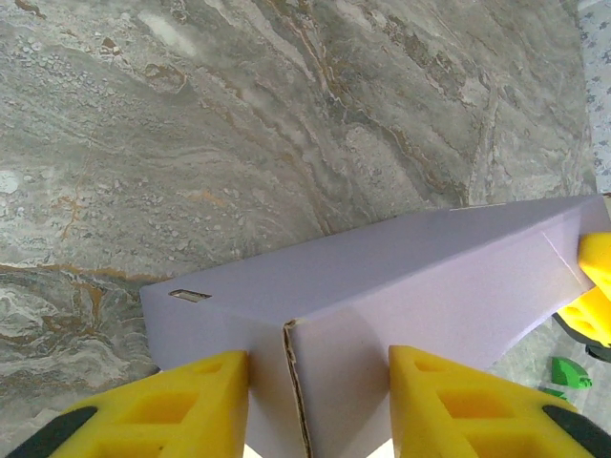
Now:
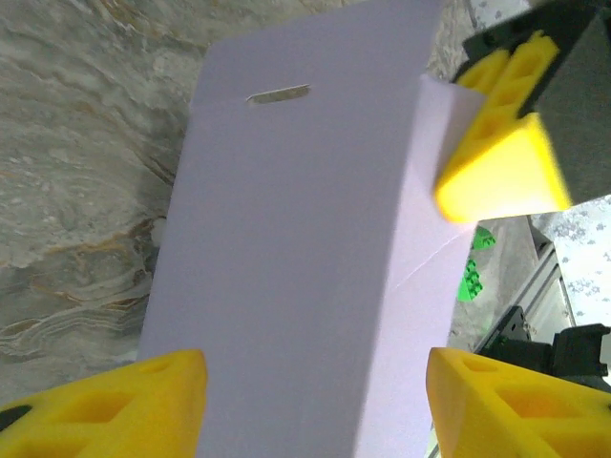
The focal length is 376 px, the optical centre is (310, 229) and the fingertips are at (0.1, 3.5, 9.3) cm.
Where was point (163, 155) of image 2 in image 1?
[333, 216]
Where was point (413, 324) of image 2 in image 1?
out of view
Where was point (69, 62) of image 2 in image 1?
[288, 117]
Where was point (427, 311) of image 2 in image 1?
out of view
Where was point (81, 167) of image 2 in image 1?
[271, 210]
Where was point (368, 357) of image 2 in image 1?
out of view
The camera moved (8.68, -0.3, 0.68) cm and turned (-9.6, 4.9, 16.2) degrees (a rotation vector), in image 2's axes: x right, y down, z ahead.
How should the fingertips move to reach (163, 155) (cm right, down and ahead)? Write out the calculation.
Match in image 1: (333, 216)
Lens distortion: small
With the camera's turn undone = (333, 216) rotated by (9.6, -4.9, -16.2) degrees = (288, 151)
Parallax in x = 288 - 163 = 125 px
Pixels from centre = 288 - 310 = -22 px
Depth = (focal length · move right - pixels from centre · move ahead) / parallax = (376 · 8.68 - (-22) · 0.68) / 125 = (3263.68 - (-14.96)) / 125 = 3278.64 / 125 = 26.2 cm
Right of the camera = (x - centre x) · depth / focal length = (163 - 310) · 26.2 / 376 = -10.2 cm
Down from the camera = (y - centre y) · depth / focal length = (155 - 229) · 26.2 / 376 = -5.2 cm
Offset = (right, down, depth) - fingertips = (-10.2, -5.2, 26.2) - (0.1, 3.5, 9.3) = (-10.3, -8.7, 16.9) cm
Would closing now pinch that exact spot? no
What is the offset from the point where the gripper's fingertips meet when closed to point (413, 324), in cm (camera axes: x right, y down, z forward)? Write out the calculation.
Match in image 1: out of view, so can't triangulate
Depth ≈ 12.9 cm
Right of the camera = (x - centre x) · depth / focal length = (413 - 310) · 12.9 / 376 = 3.5 cm
Down from the camera = (y - centre y) · depth / focal length = (324 - 229) · 12.9 / 376 = 3.3 cm
Offset = (right, down, depth) - fingertips = (3.5, 3.3, 12.9) - (0.1, 3.5, 9.3) = (3.4, -0.2, 3.6) cm
Would closing now pinch that exact spot? no
